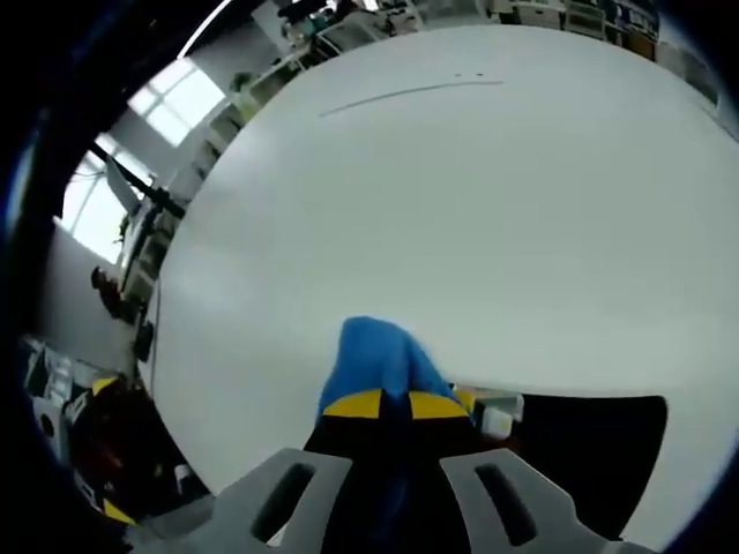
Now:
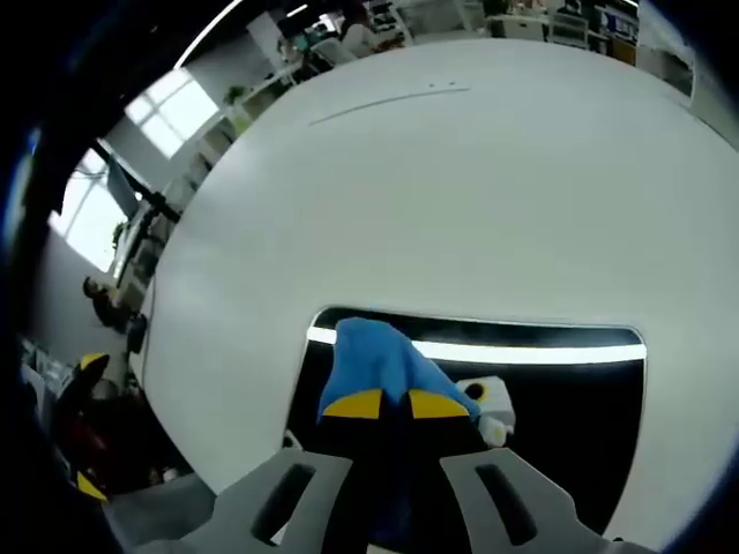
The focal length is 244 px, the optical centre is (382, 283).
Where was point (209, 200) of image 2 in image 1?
[216, 194]
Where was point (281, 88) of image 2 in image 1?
[289, 73]
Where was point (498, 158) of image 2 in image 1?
[534, 173]
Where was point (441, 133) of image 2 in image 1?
[469, 135]
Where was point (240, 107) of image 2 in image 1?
[247, 94]
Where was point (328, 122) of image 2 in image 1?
[339, 115]
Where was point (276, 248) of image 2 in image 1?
[285, 265]
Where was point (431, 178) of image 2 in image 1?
[460, 193]
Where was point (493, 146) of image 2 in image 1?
[528, 156]
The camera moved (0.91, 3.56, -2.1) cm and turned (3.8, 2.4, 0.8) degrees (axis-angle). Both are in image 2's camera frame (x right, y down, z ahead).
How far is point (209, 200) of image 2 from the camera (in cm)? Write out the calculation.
Match in image 1: (216, 194)
Lens distortion: too large to triangulate
Depth by eye ~ 44.3 cm
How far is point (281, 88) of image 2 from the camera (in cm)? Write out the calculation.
Match in image 1: (289, 73)
Lens distortion: too large to triangulate
Depth by eye ~ 303.4 cm
